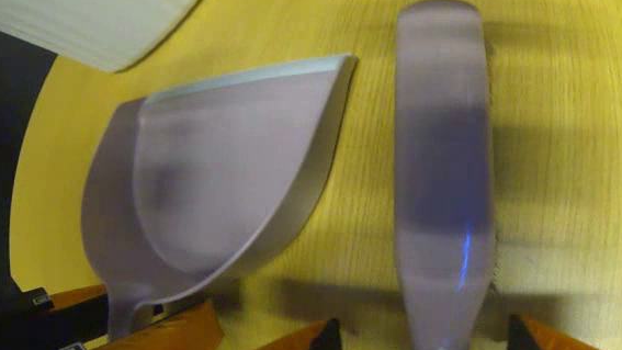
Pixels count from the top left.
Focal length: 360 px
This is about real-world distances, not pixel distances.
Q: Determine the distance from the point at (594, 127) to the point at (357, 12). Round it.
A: 6 in
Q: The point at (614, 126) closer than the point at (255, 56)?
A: yes
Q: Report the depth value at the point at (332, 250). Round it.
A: 7 in
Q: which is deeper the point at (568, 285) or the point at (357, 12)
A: the point at (357, 12)
